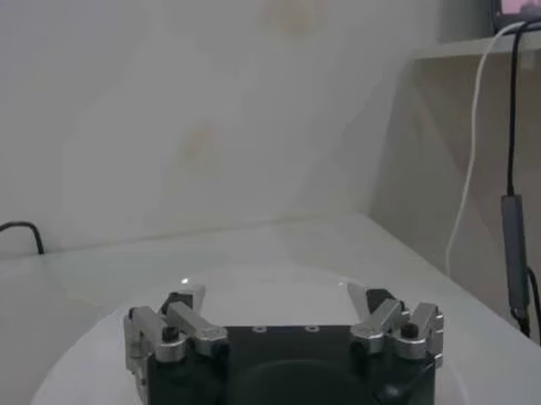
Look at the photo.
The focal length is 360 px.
Operator: Depth of the spot at pixel column 61, row 166 from the viewer (cm)?
Robot: The depth is 51.6 centimeters.
Operator: Determine whether the spot at pixel column 398, row 132 or the spot at pixel column 60, row 300 is closer to the camera.
Robot: It's the spot at pixel column 60, row 300.
Operator: How far is the spot at pixel column 424, row 179 from me, looking through this camera (cm)?
Robot: Depth: 66.4 centimeters.
Operator: Compute the depth of the spot at pixel column 298, row 309 in camera coordinates. I need it in cm.
Robot: I'd estimate 37.5 centimeters.
Operator: Distance between the spot at pixel column 424, row 179 and the spot at pixel column 298, row 309 please
I need it in cm.
Robot: I'd say 41.2 centimeters.
Operator: Which is nearer to us in this shot, the spot at pixel column 143, row 42 or the spot at pixel column 479, row 316?
Robot: The spot at pixel column 479, row 316 is closer to the camera.
